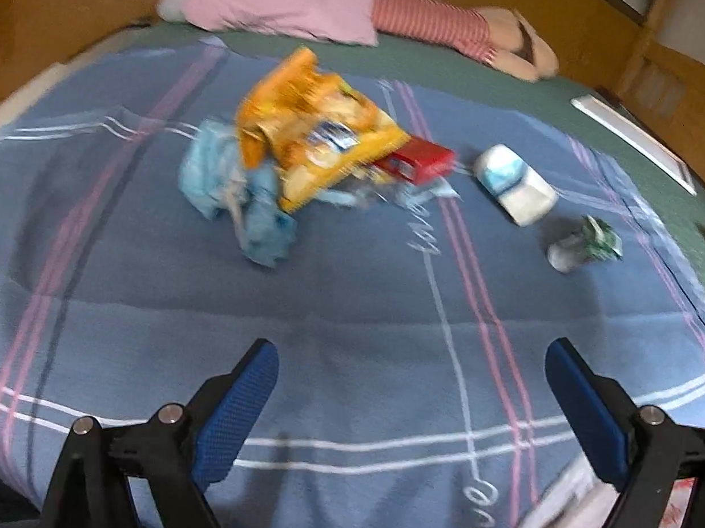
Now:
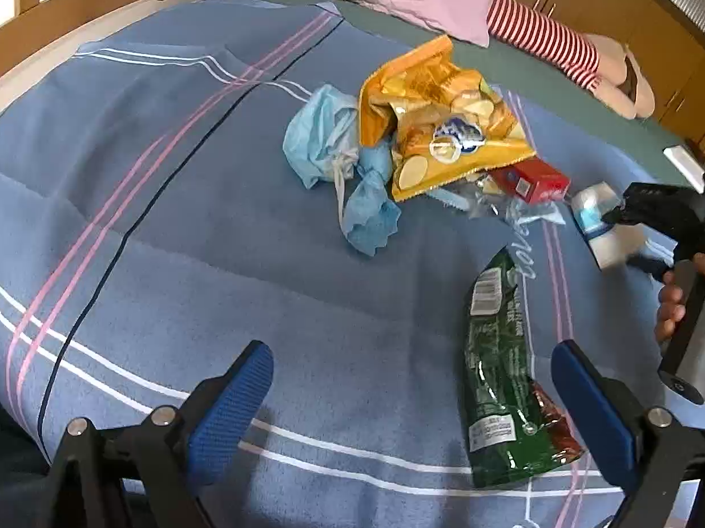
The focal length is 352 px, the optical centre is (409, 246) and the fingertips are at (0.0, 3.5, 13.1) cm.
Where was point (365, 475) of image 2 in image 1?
[304, 463]
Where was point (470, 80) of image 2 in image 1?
[331, 84]
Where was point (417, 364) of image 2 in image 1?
[330, 354]
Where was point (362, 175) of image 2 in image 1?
[254, 195]
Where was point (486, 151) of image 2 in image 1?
[363, 146]
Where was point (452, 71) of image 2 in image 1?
[315, 79]
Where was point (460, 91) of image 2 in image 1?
[322, 97]
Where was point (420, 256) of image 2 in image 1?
[319, 256]
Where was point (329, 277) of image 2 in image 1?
[239, 294]
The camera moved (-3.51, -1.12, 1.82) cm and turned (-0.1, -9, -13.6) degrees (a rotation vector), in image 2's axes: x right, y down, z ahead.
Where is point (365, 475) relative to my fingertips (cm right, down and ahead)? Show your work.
Same point in image 1: (304, 463)
Lens distortion: too large to triangulate
Depth ≈ 14.4 cm
Right of the camera ≈ -2.2 cm
Down from the camera ≈ 11.2 cm
From the fingertips = (right, down, depth) - fingertips = (-2.2, 11.2, 14.4) - (0.0, 3.5, 13.1) = (-2.2, 7.7, 1.3) cm
Between the fingers? no
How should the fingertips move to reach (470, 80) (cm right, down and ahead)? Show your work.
Same point in image 1: (331, 84)
Lens distortion: too large to triangulate
Depth ≈ 23.7 cm
Right of the camera ≈ 4.5 cm
Down from the camera ≈ -12.3 cm
From the fingertips = (right, down, depth) - fingertips = (4.5, -12.3, 23.7) - (0.0, 3.5, 13.1) = (4.5, -15.8, 10.6) cm
Between the fingers? no
